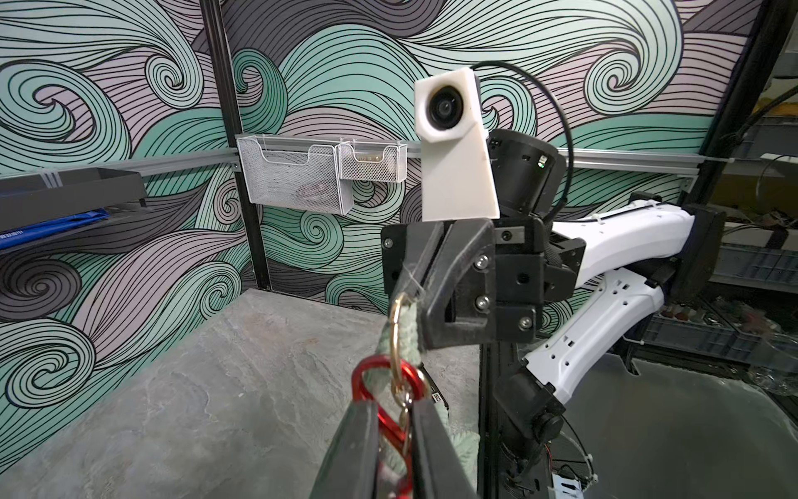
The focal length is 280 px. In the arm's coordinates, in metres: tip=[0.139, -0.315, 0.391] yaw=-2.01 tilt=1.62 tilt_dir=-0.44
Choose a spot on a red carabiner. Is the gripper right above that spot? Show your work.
Red carabiner: pixel (388, 426)
Where the gripper would land: (394, 412)
Error right in the image ~ -0.002 m
Error up in the image ~ -0.009 m
Image right, in the arm's axes = (cos(yaw), sin(yaw)) = (cos(-2.01), sin(-2.01)) = (-0.425, -0.905)
Image up, in the arm's axes = (-sin(yaw), cos(yaw)) = (0.905, -0.425)
Move = error right * image right + error up * image up = -0.002 * (-0.425, -0.905) + (-0.009) * (0.905, -0.425) = (-0.007, 0.006) m
Goal = tip + move = (0.139, -0.315) + (-0.007, 0.006) = (0.132, -0.309) m
Length of the move = sqrt((-0.007)**2 + 0.006**2) = 0.009 m
Lined up (within 0.02 m)? 0.009 < 0.02, so yes
